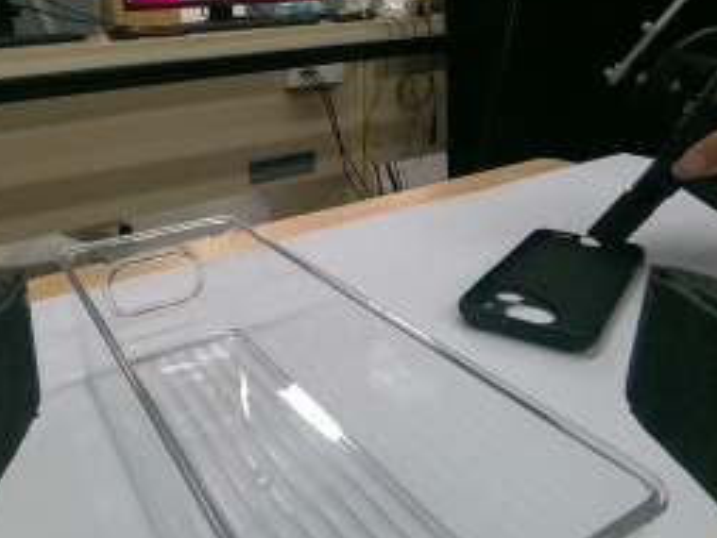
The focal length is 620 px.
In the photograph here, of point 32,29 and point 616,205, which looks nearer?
point 616,205

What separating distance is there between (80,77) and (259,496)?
992 mm

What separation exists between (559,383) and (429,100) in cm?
172.3

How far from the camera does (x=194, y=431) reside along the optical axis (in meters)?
0.280

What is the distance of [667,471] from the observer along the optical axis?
27.1cm

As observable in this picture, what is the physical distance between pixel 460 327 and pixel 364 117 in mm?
1517

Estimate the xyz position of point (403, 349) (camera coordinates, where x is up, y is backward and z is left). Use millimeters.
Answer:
(-30, -234, -16)

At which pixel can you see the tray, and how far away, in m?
(301, 409), 0.299 m

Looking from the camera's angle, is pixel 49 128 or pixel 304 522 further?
pixel 49 128

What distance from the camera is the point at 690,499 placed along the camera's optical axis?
0.257 metres

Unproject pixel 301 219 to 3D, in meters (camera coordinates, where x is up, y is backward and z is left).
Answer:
(0.051, -0.631, 0.060)

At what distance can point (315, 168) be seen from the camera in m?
1.787

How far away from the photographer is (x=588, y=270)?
17.56 inches

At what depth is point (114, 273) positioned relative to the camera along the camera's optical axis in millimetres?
310

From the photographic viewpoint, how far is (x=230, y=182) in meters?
1.639

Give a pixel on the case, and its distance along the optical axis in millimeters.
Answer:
[548,290], 419 millimeters

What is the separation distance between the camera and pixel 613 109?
1.533 metres

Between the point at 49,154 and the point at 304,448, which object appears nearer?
the point at 304,448

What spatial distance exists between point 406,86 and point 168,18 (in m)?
0.770
